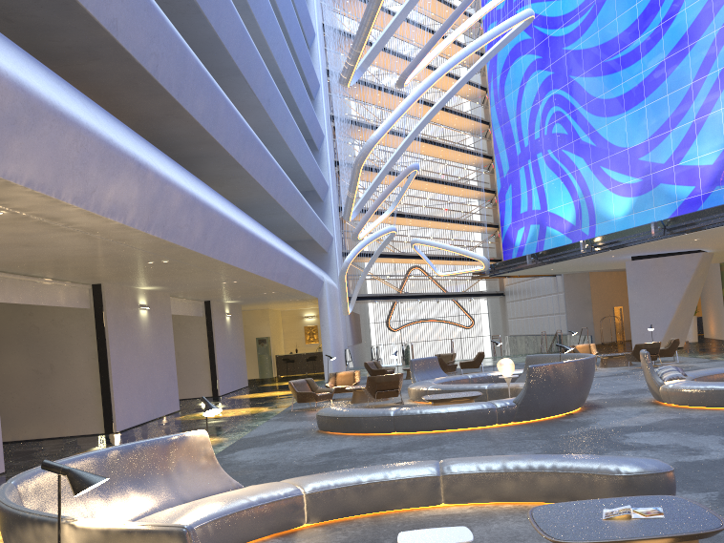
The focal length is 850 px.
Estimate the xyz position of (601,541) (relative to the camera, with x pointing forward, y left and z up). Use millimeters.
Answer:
(4954, -1441, -1627)

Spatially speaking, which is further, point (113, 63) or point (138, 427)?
point (138, 427)

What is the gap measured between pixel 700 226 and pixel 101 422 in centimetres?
1865

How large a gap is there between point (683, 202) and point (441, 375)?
1265 cm

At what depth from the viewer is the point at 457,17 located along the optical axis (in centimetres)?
2505

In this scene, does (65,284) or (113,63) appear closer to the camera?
(113,63)

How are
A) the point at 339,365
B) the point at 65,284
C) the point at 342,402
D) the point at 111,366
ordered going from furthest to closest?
the point at 339,365, the point at 342,402, the point at 111,366, the point at 65,284

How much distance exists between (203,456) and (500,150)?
3848 centimetres

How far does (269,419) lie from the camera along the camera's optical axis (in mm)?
19247

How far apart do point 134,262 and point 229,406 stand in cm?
982

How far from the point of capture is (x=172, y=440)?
769 centimetres

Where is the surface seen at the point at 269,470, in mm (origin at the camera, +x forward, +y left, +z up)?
(11487, 1264, -2734)

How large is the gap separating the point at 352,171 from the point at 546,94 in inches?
586

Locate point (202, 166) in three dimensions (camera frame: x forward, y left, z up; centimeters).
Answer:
(2365, 437, 286)

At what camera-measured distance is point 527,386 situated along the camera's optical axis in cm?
1413

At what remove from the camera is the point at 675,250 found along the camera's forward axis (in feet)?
114

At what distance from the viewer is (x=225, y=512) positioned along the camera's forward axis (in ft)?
23.2

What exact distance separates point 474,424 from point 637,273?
24.6 metres

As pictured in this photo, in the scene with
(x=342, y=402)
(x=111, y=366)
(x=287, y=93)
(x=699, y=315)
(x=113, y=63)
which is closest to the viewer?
(x=113, y=63)

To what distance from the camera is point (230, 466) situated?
12.3 m

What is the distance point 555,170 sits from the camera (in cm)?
3880

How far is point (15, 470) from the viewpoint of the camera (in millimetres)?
14104

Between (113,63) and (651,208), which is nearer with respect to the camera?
(113,63)
